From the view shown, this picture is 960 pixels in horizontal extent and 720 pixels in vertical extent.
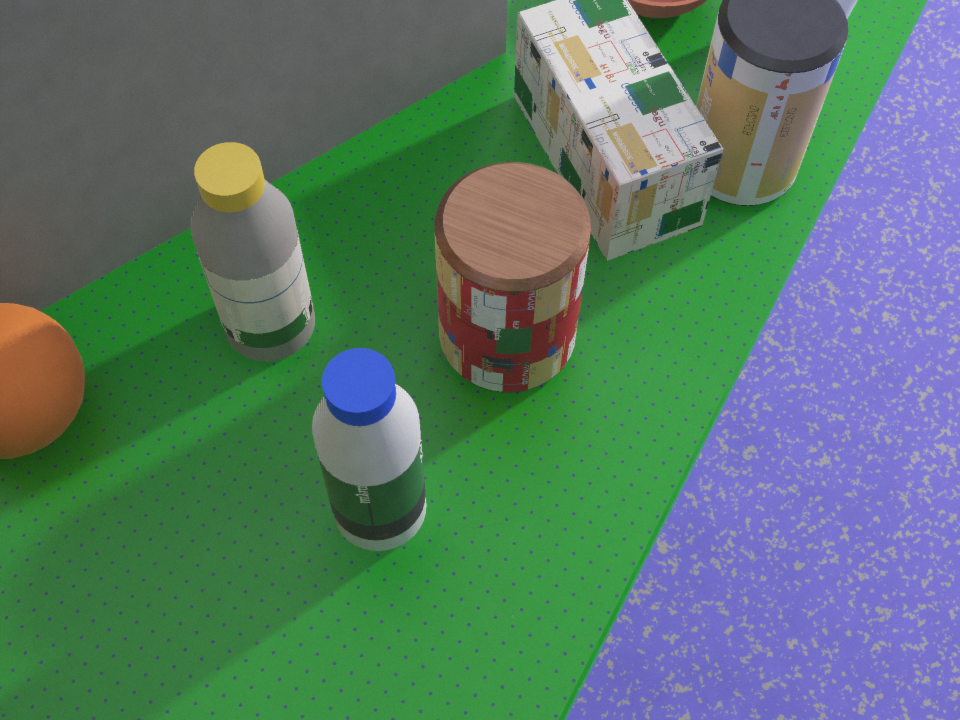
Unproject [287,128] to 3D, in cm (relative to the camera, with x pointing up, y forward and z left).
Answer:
(13.0, 71.7, 10.8)

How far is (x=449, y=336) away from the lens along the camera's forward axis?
656 millimetres

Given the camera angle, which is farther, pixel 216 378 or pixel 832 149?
pixel 832 149

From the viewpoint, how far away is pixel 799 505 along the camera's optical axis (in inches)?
59.85

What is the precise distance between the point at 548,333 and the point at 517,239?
58 mm

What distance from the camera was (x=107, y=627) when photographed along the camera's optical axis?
618 millimetres

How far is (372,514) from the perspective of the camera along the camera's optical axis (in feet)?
1.950

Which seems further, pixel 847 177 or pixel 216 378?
pixel 847 177

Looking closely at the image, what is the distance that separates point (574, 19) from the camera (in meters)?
0.711

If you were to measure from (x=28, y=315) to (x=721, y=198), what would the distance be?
0.382 m

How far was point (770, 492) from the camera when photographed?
5.013ft

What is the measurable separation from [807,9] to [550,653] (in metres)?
0.347

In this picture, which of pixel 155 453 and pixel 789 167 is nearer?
pixel 155 453

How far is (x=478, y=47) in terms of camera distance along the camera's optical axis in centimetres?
77.2

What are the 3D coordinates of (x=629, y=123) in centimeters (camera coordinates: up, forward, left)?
(12.5, 67.6, -7.9)

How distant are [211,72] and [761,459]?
105.5 centimetres

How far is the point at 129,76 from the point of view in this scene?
61.3 centimetres
